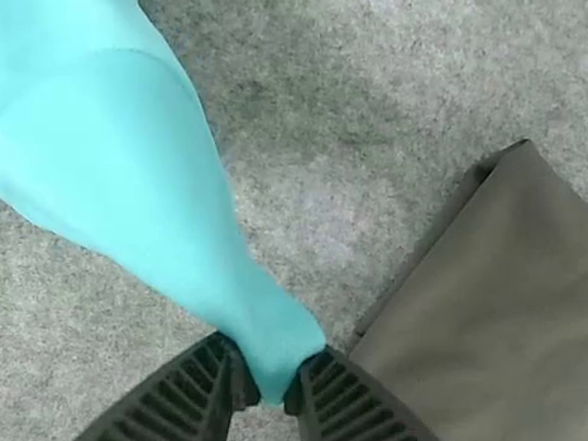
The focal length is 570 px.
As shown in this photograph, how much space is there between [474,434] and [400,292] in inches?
3.33

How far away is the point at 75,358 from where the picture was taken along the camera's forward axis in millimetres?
269

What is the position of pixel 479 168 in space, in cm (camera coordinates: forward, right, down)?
(29.1, 9.5, -2.6)

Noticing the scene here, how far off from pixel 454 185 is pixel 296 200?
0.08 meters

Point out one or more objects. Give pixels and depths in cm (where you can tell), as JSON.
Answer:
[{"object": "table", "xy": [397, 68], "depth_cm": 28.1}, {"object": "teal shirt", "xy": [81, 132]}]

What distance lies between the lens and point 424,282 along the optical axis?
0.887 ft

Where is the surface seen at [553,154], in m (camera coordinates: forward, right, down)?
(0.298, 0.136, -0.034)

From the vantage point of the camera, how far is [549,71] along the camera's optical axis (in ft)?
0.96

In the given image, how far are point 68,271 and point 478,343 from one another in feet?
0.66

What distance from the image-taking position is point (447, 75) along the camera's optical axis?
0.28 metres

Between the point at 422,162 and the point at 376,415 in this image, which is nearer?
the point at 376,415

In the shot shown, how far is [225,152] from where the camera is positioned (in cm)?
27.2

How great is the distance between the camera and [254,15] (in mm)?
269

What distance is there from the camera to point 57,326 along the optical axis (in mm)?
267

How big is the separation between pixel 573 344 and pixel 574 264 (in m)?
0.04

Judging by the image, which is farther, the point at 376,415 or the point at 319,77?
the point at 319,77

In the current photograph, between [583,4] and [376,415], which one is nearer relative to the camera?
[376,415]

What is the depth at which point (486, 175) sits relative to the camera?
0.948 feet
